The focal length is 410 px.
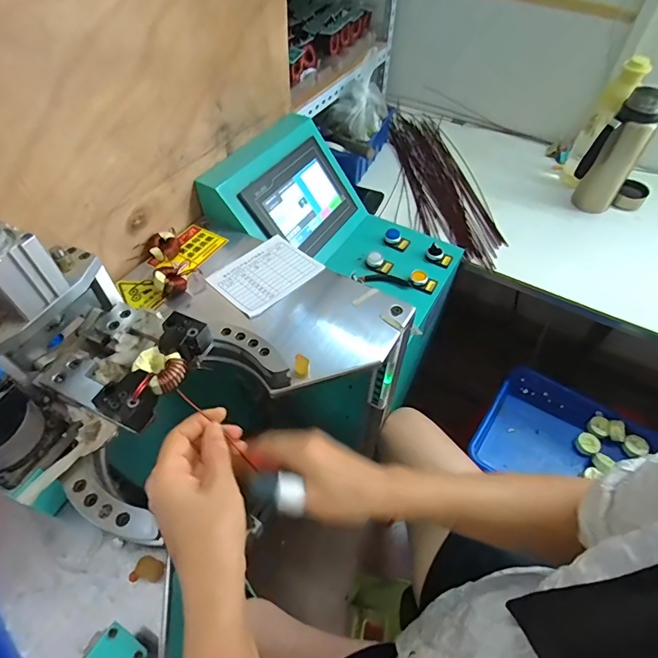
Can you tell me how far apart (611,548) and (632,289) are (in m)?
0.928

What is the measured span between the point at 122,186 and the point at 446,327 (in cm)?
104.2

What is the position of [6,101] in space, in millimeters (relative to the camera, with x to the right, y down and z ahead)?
(-299, -211, 383)

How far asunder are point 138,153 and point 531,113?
94.5 centimetres

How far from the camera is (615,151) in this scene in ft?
2.629

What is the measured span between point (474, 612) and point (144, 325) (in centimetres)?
38.7

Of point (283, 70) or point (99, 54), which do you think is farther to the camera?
point (283, 70)

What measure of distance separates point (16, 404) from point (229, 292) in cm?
27.0

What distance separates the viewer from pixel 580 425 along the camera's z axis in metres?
0.793

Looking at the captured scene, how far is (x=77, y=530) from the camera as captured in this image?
0.368 metres

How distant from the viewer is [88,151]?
18.06 inches

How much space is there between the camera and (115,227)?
52.7cm

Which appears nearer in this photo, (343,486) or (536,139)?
(343,486)

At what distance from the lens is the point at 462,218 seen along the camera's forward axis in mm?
819

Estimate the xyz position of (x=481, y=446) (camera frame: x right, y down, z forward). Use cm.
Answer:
(28.6, 22.1, 77.3)

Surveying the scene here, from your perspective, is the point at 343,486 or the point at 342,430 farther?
the point at 342,430

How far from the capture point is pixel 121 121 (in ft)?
1.540

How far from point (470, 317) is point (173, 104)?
1148 millimetres

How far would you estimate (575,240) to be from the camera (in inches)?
36.24

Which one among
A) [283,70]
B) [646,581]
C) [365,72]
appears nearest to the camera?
[646,581]

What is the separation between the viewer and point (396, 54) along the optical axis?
1.118 meters

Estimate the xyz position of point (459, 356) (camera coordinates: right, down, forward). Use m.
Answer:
(0.429, 0.092, 1.356)

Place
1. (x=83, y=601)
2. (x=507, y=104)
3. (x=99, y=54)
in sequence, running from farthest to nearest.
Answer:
(x=507, y=104)
(x=99, y=54)
(x=83, y=601)
